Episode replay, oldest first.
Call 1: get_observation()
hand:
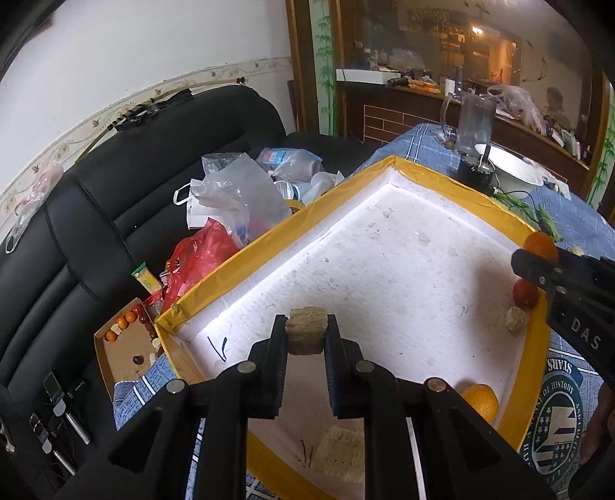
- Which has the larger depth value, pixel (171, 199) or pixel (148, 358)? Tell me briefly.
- It would be pixel (171, 199).
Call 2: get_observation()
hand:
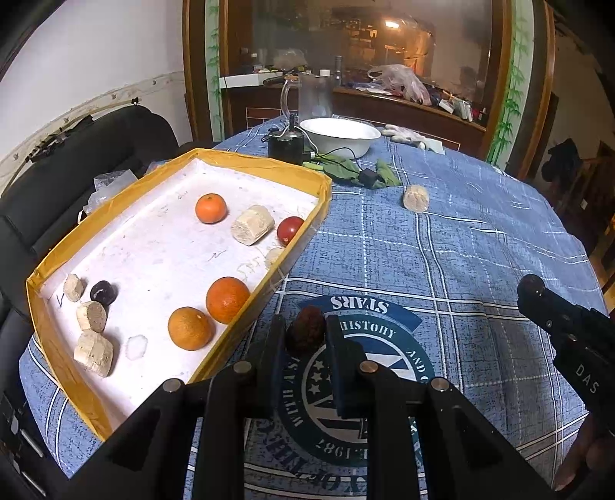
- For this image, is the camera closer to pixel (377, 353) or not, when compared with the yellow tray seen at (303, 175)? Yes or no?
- Yes.
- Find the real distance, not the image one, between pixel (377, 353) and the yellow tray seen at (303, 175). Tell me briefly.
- Roughly 21.4cm.
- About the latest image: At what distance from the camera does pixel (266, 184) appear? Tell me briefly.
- Pixel (266, 184) sits about 30.0cm away.
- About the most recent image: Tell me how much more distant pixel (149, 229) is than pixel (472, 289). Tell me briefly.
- Looks like 3.3cm.
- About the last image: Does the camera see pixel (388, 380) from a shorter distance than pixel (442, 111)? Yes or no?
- Yes.
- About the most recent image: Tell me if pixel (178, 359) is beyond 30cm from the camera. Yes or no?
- No.
